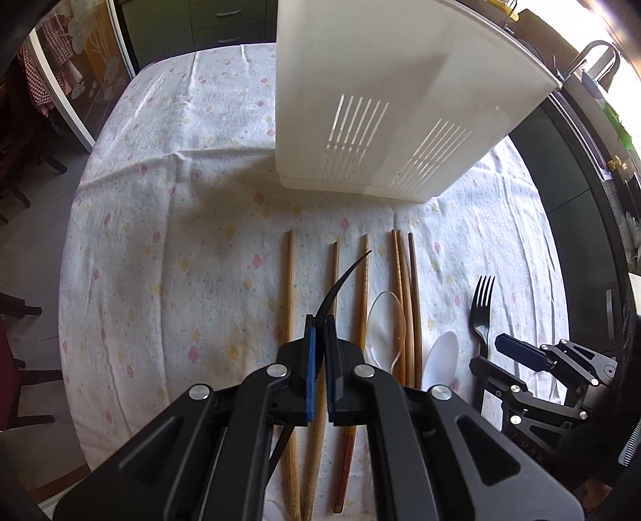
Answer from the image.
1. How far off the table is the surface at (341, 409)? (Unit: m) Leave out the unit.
0.094
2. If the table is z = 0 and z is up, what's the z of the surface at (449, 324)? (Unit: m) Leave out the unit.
0.000
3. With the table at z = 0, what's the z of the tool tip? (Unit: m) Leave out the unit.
0.031
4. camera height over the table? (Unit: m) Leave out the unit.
0.164
